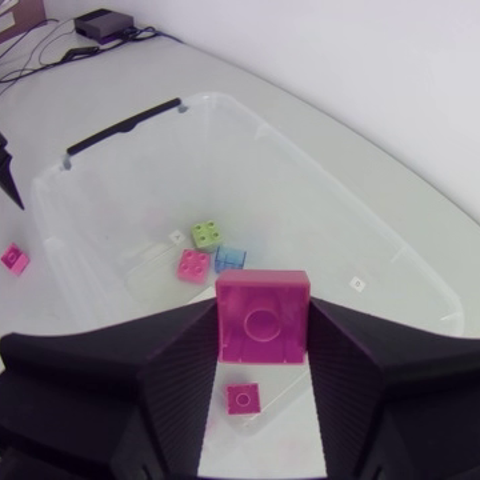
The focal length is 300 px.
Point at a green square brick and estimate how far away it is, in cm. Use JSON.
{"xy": [206, 232], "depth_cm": 35.0}
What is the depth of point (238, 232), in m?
0.379
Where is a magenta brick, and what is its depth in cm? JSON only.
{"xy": [242, 392], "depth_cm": 25.8}
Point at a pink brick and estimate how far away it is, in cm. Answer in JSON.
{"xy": [194, 259], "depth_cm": 33.0}
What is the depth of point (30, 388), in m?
0.034
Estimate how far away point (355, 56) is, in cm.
44.6
